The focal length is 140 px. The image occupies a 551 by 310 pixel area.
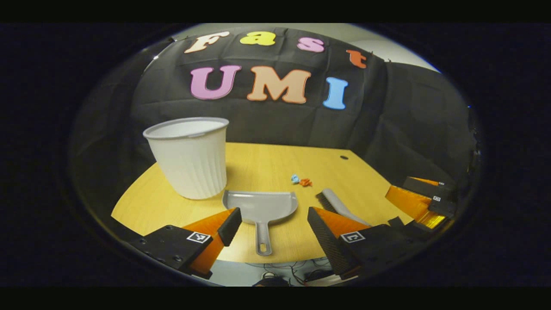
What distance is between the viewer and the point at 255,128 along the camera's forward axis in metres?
0.689

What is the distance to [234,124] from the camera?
67.1 centimetres

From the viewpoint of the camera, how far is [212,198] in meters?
0.310

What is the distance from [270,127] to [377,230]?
681 mm

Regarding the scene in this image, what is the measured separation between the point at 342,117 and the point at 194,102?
825mm

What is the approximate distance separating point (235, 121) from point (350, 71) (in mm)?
739

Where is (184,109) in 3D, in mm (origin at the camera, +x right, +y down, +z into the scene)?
(-495, -293, 585)

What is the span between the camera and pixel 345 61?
52.0 cm

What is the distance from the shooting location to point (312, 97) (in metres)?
0.635

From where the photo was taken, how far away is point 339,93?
0.621m

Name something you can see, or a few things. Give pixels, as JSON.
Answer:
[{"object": "dustpan", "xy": [260, 206]}]

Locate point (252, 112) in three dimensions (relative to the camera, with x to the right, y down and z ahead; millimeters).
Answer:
(-119, -252, 653)

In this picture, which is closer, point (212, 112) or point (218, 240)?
point (218, 240)

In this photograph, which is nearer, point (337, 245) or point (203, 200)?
point (337, 245)

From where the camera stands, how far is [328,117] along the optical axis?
0.686 m

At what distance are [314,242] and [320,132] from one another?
0.635m

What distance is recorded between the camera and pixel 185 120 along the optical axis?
0.355 m

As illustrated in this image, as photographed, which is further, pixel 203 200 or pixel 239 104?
pixel 239 104
